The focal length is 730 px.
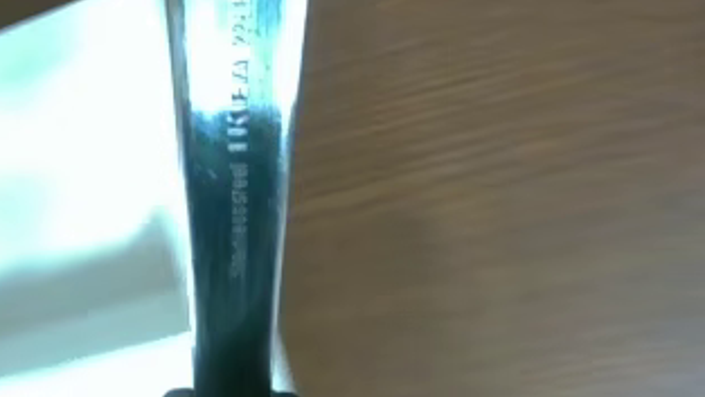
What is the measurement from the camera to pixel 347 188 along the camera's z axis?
0.27m

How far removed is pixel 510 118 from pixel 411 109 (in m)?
0.03

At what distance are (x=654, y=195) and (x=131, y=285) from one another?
18.9 centimetres

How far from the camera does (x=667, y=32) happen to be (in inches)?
10.36

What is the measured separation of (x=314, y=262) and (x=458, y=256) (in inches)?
2.03

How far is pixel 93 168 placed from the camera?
0.28 m

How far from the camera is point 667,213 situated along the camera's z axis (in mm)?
265

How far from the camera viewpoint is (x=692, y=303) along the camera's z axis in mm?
266

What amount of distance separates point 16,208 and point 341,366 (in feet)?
0.47

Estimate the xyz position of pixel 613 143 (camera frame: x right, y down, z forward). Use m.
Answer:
(0.087, -0.019, 0.266)

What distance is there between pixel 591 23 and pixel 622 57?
0.01m

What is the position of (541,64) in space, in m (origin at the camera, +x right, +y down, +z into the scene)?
(0.064, -0.047, 0.267)

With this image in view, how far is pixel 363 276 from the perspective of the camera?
0.901 feet

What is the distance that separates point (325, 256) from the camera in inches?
10.85

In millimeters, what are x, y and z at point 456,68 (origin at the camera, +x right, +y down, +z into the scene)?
(36, -47, 269)

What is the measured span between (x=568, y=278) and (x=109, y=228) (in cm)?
16.9

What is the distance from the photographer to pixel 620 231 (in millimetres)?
267

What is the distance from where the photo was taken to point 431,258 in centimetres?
27.2
